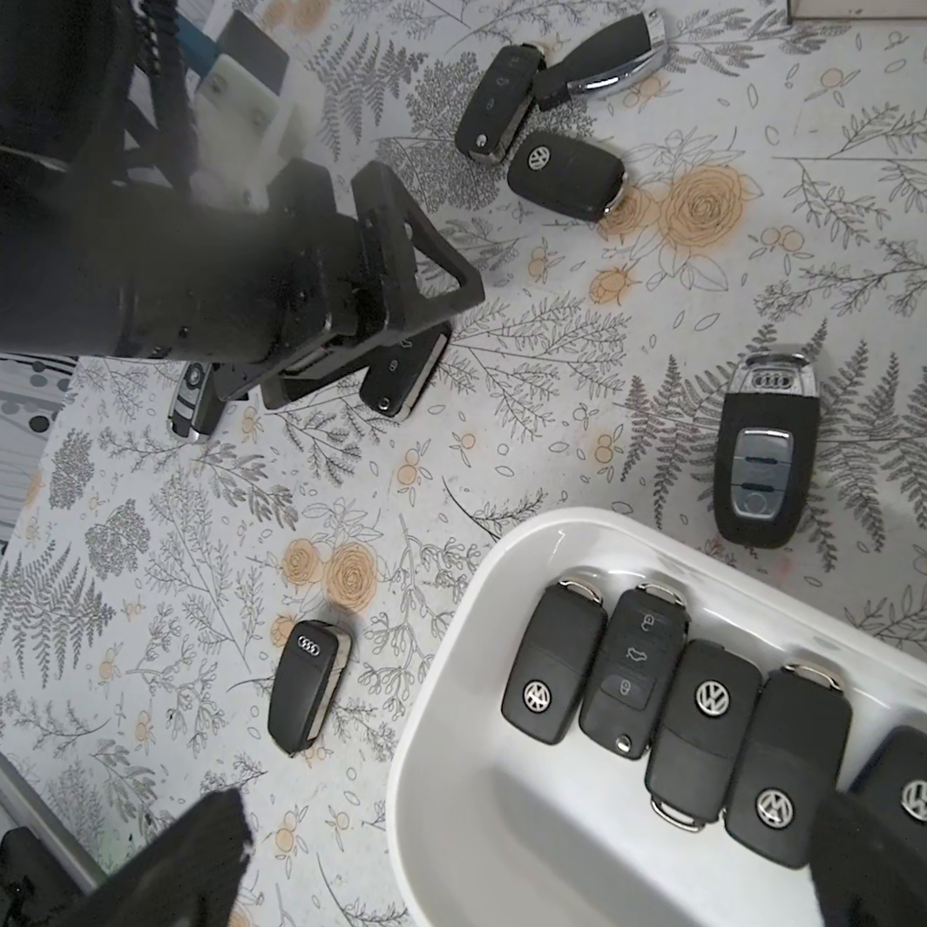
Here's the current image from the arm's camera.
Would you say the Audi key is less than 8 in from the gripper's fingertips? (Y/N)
N
